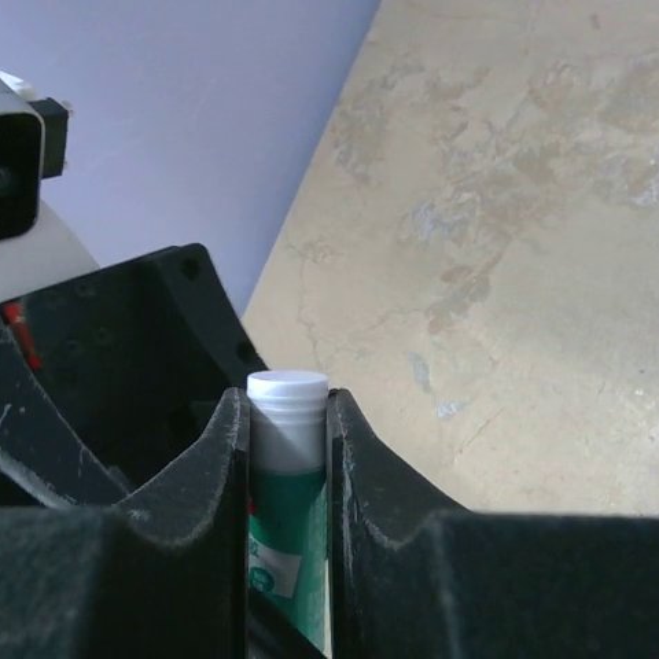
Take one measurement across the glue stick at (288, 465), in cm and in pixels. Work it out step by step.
Physical size: about 5.6 cm
Edges: (288, 371), (288, 617)
Apparent size = 617 - 371 = 246 px
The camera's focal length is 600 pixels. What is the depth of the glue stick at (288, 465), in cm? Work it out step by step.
Depth = focal length * physical size / apparent size = 600 * 5.6 / 246 = 13.7 cm
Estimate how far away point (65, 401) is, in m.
0.166
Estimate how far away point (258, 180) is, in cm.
66.6
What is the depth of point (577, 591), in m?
0.032
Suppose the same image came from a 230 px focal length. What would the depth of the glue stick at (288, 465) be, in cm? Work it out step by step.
Depth = focal length * physical size / apparent size = 230 * 5.6 / 246 = 5.2 cm
